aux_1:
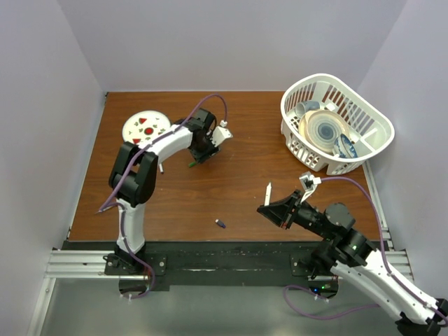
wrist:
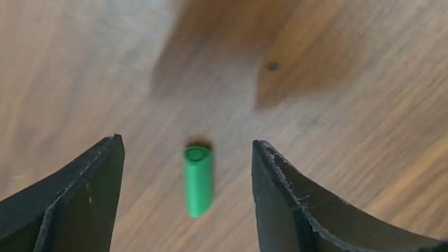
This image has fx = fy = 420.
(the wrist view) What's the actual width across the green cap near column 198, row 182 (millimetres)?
12 mm

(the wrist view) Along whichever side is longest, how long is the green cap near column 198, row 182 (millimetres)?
34 mm

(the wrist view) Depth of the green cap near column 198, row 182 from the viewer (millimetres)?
175 mm

